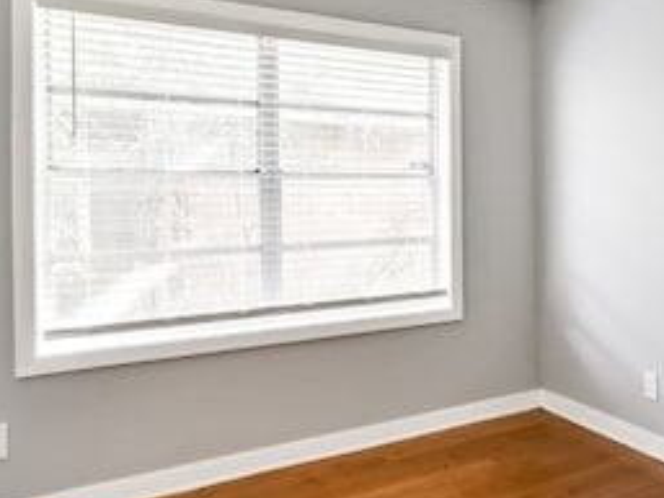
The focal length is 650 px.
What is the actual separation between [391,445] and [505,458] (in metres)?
0.60

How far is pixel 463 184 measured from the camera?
3619 mm

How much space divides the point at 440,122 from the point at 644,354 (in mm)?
1653

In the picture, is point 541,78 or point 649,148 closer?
point 649,148

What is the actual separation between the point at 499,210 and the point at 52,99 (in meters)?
2.28

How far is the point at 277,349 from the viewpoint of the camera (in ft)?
10.8

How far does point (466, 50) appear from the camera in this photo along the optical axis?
352 cm

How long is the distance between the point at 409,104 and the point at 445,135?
268 mm

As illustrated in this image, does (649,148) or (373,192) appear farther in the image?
(373,192)

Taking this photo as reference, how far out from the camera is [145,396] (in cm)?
313

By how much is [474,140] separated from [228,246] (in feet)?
4.77

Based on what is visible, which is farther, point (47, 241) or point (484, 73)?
point (484, 73)

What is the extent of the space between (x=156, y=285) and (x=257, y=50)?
1162 millimetres

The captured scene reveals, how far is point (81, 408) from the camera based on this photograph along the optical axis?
306 centimetres

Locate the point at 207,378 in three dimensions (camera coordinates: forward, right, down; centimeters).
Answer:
(320, -49, 55)

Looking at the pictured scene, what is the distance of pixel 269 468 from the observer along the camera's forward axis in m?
3.33

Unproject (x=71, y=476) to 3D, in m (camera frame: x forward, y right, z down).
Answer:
(3.07, -0.97, 0.88)

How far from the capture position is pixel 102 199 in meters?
3.03

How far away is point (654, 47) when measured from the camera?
9.33 feet

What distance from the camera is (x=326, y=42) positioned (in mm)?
3256

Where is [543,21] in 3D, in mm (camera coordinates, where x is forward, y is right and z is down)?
(3596, 1278, -1376)
